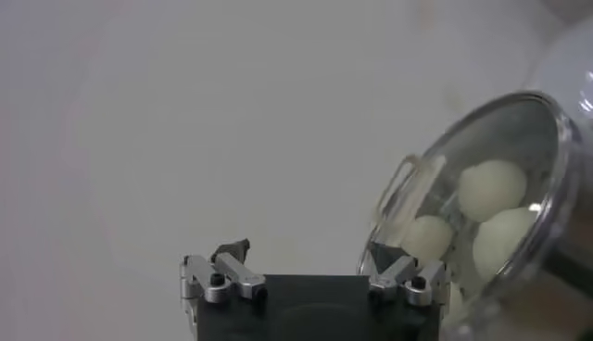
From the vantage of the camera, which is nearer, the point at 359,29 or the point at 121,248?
the point at 121,248

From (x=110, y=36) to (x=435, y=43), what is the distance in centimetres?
72.1

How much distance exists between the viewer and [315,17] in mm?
693

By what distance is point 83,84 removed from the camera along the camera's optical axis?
0.625 m

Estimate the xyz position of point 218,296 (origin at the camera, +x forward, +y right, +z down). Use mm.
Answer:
(144, -38, 59)

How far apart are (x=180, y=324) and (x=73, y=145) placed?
16.54 inches

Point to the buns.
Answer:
(491, 187)

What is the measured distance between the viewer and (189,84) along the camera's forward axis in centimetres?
65.6

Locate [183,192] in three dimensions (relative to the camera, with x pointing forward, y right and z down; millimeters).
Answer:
(631, -236, 42)

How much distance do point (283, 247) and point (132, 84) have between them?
0.469 metres

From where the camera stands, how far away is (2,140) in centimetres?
59.1

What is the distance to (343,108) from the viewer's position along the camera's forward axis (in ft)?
2.267

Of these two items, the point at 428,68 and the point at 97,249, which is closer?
the point at 97,249

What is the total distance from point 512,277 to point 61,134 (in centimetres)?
76.0

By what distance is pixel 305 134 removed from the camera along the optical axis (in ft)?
2.230

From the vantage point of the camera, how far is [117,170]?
618mm

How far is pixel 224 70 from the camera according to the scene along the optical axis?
668 mm
